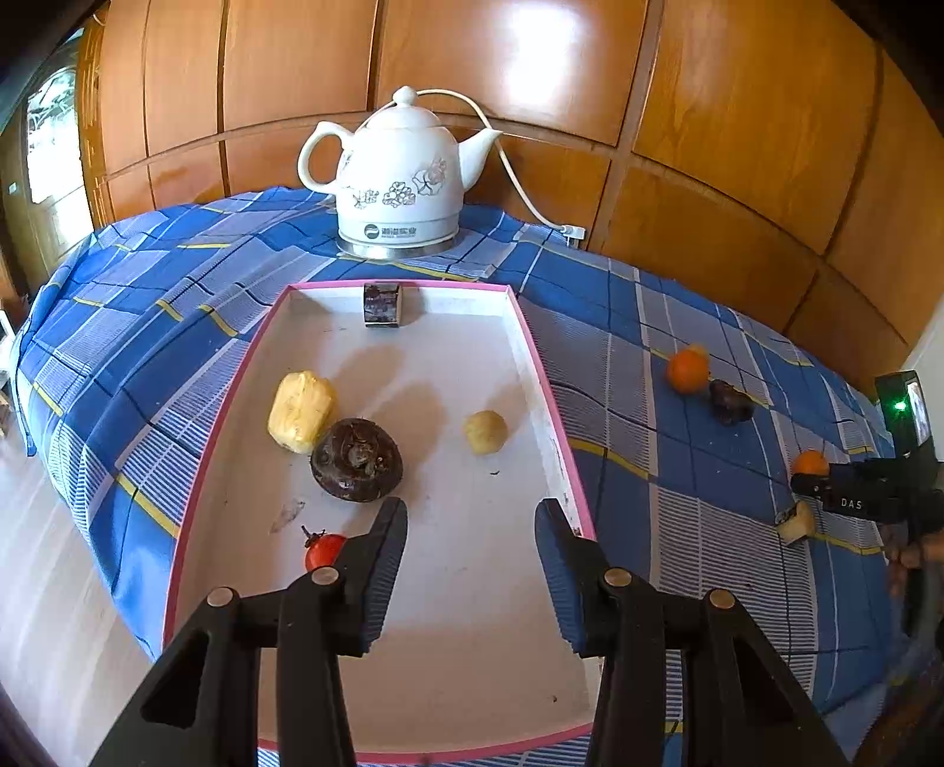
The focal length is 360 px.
Is the right half of the image free of the yellow fruit located at x=302, y=406? yes
In a frame centered on the yellow fruit located at x=302, y=406 with image x pointing right, is the x coordinate of the small tan round fruit located at x=487, y=429 negative or positive? positive
